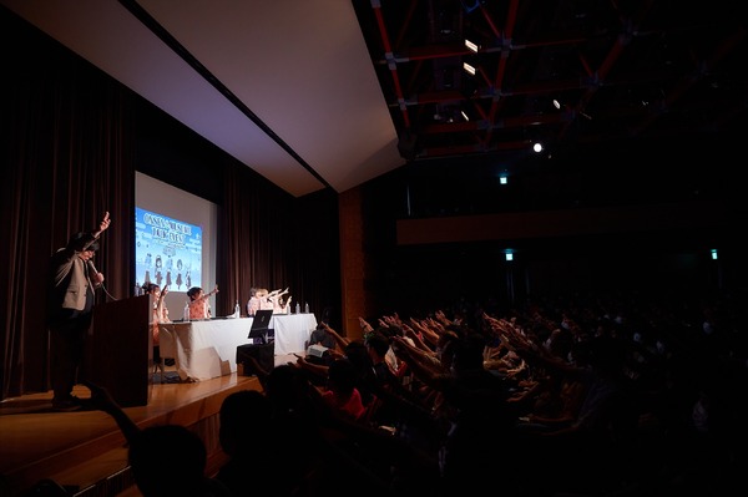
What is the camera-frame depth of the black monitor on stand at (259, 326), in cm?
585.2
